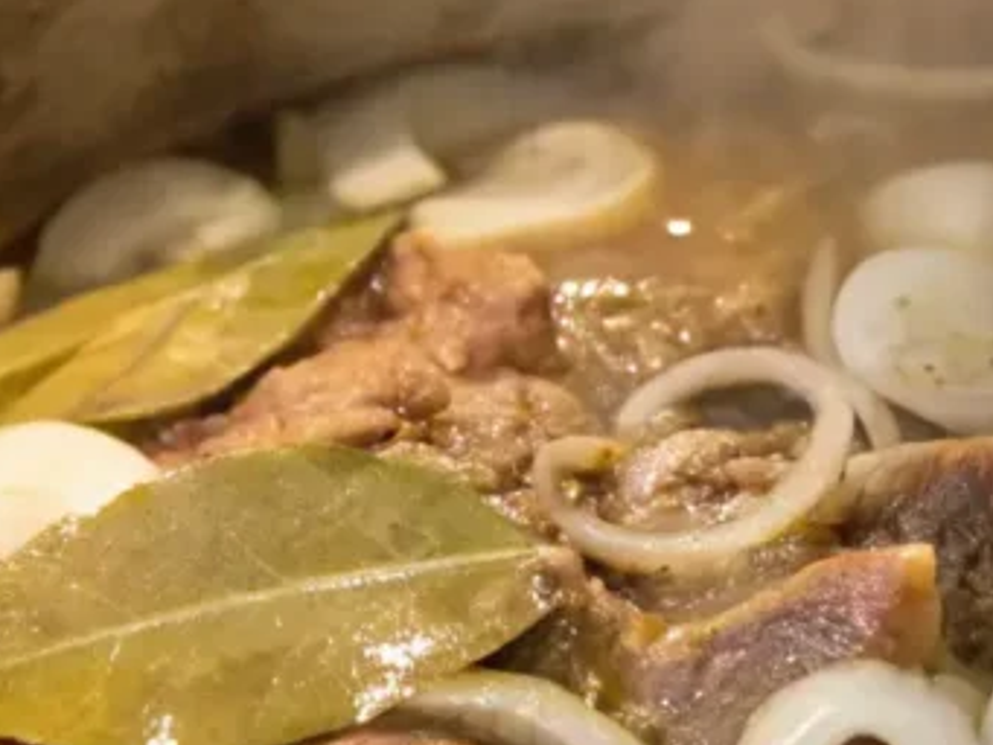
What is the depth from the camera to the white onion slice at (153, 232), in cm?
54.2
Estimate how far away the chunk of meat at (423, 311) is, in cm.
50.4
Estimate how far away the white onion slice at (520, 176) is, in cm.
54.4
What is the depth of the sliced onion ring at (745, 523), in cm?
46.7
